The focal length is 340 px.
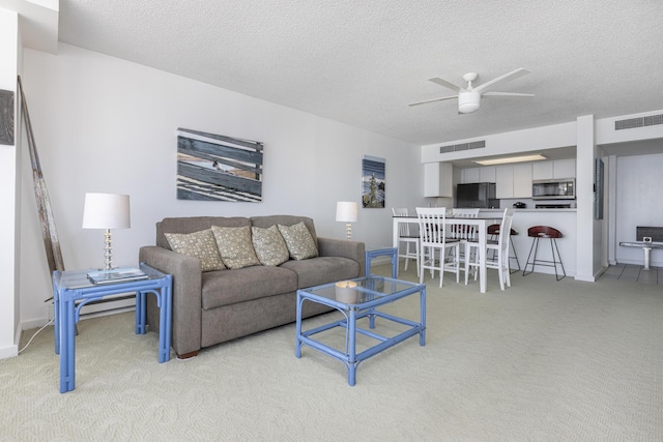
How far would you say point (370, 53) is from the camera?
3.04 metres

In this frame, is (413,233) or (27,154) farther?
(413,233)

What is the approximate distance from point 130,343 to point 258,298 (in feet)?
3.13

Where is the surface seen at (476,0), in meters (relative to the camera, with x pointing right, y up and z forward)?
(0.97, 1.48, 2.28)

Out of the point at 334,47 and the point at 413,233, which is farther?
the point at 413,233

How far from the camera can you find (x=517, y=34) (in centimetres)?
270

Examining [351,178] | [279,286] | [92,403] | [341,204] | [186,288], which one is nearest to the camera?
[92,403]

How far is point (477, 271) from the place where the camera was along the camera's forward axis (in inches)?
192

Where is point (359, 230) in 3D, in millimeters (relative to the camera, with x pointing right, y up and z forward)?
(479, -157, 5703)

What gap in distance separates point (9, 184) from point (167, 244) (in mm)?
1046

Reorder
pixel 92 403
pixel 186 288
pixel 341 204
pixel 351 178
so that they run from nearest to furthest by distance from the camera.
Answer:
pixel 92 403, pixel 186 288, pixel 341 204, pixel 351 178

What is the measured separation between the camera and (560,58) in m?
3.10

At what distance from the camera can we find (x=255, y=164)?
4.15 meters

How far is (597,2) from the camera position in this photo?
2271mm

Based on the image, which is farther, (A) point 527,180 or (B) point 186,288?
(A) point 527,180

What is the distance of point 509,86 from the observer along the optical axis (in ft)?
12.5

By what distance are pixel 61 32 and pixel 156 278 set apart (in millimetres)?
2277

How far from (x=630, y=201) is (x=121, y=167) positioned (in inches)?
334

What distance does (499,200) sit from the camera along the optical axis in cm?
797

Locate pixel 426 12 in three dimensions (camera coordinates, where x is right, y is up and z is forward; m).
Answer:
(0.68, 1.49, 2.42)

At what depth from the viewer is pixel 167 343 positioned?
84.3 inches

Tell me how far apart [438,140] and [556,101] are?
93.7 inches

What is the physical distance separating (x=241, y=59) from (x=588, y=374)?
11.9ft
